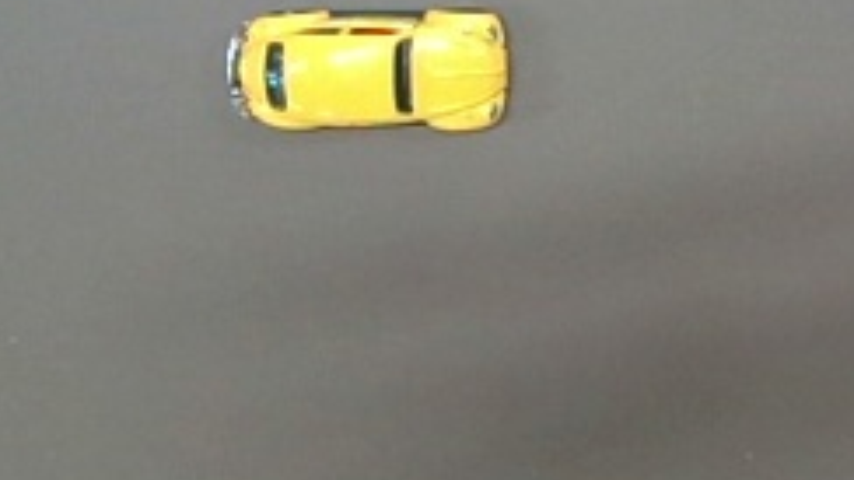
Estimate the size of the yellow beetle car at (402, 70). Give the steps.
True size ~ 10.9 cm
Opposite edges: (229, 70), (505, 70)
Size in pixels = 505 - 229 = 276 px
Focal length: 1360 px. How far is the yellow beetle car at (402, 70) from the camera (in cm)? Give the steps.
Distance from the camera = focal length * true size / size in pixels = 1360 * 10.9 / 276 = 53.7 cm
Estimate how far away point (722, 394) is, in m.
0.570
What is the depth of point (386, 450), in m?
0.573
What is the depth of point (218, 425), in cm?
57.1
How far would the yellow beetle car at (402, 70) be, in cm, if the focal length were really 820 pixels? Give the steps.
Distance from the camera = focal length * true size / size in pixels = 820 * 10.9 / 276 = 32.4 cm
